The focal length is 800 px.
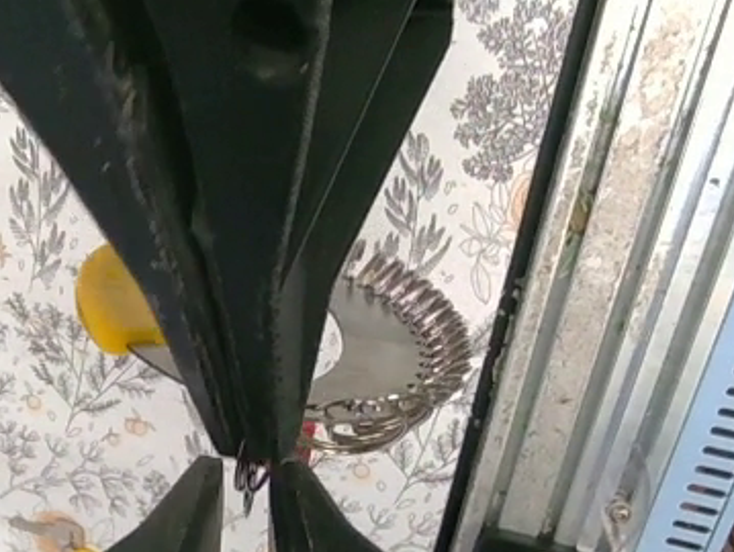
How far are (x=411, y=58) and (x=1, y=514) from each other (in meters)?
0.470

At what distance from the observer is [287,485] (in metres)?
0.119

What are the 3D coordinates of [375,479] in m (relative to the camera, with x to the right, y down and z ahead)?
(0.005, 0.114, 0.440)

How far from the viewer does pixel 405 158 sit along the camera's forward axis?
0.392 m

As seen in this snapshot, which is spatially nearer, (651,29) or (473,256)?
(651,29)

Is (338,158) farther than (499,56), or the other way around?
(499,56)

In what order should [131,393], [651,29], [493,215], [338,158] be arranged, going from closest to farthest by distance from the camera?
[338,158] < [651,29] < [493,215] < [131,393]

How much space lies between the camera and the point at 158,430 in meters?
0.450

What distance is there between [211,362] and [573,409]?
1.081 feet

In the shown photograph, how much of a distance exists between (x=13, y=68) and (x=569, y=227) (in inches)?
13.23

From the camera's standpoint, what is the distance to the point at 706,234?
0.384 meters

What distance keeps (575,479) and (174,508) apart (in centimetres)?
35.4

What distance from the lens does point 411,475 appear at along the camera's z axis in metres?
0.436

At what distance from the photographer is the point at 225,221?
0.310 ft

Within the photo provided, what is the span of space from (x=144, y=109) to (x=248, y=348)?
3.8 cm

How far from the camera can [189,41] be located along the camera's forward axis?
0.252 ft

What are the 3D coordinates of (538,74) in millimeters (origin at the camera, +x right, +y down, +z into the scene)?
(74, -88, 376)

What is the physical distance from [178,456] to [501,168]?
0.241 meters

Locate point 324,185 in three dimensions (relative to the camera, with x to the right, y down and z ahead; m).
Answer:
(-0.006, -0.013, 0.114)

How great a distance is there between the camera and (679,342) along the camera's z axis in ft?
1.306

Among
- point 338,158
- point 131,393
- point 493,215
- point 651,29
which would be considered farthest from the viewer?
point 131,393

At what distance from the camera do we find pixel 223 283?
102 millimetres

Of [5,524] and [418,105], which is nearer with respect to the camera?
[418,105]
